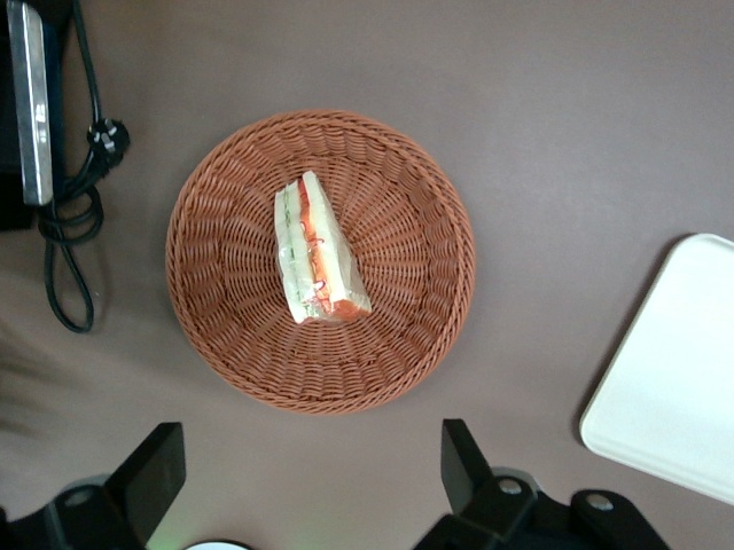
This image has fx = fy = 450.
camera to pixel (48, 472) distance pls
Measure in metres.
0.530 metres.
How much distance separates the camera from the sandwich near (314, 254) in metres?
0.369 metres.
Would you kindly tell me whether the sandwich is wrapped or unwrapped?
The sandwich is wrapped in clear plastic.
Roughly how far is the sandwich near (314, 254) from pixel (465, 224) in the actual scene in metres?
0.140 metres.
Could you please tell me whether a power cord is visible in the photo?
Yes, there is a black power cord at the left side of the photo.
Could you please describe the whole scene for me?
A round, reddish-brown wicker basket sits on a plain greyish surface with a plastic-wrapped sandwich inside it. To the left there is a dark device with a silver strip and a bundled black cord, and to the right is part of a white, rounded-corner tray or board. Black gripper parts are visible along the bottom edge.
